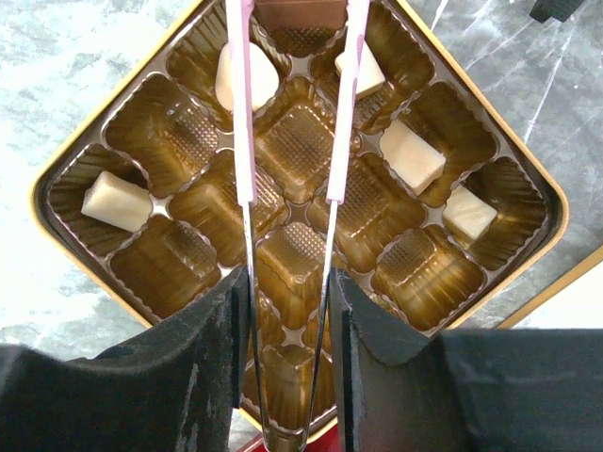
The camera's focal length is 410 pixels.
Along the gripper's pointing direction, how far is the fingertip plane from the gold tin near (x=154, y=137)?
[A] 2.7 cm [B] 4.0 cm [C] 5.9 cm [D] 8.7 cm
[D] 8.7 cm
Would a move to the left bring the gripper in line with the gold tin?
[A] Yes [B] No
[A] Yes
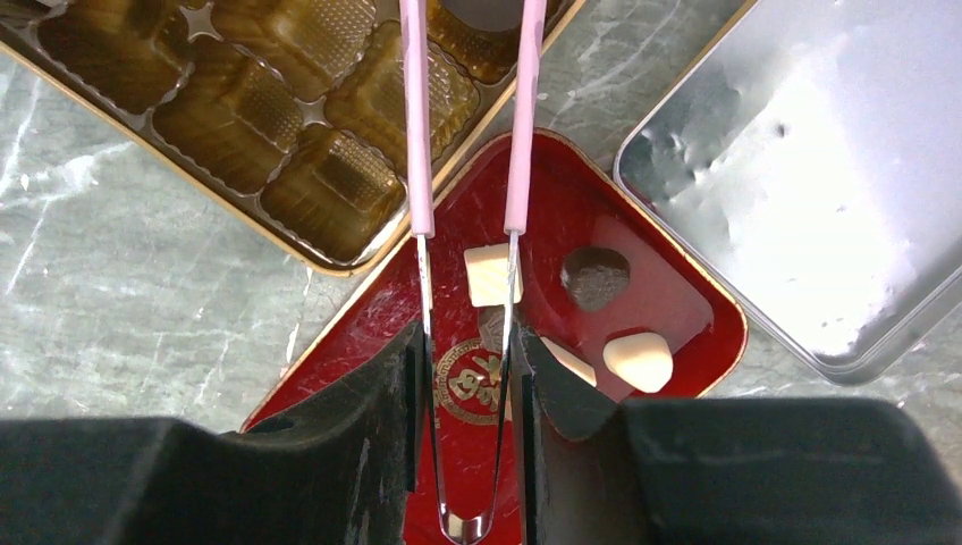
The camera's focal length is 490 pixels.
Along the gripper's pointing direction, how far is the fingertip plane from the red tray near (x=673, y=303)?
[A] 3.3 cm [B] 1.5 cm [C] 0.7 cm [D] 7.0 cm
[D] 7.0 cm
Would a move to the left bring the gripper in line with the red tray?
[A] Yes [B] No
[B] No
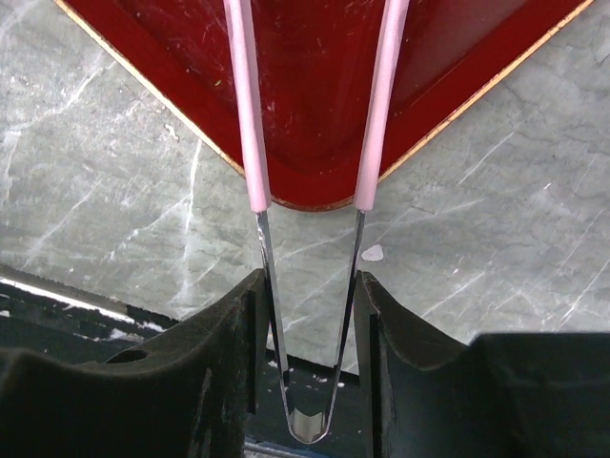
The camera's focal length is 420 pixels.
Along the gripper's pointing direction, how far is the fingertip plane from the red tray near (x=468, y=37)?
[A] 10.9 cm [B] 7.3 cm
[B] 7.3 cm
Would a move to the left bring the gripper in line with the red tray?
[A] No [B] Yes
[A] No
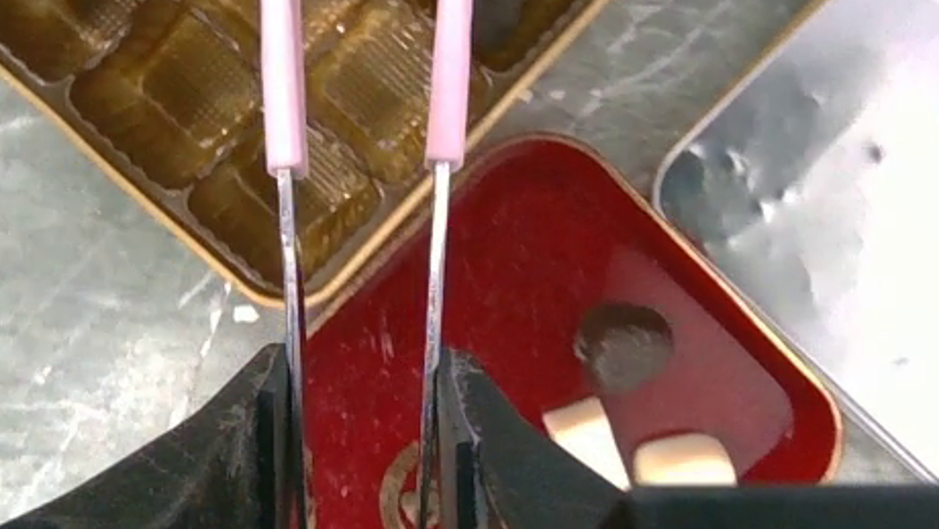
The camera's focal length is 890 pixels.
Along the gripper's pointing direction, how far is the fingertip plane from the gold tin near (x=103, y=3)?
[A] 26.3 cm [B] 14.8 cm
[B] 14.8 cm
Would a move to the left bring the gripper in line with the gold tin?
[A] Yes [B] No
[A] Yes
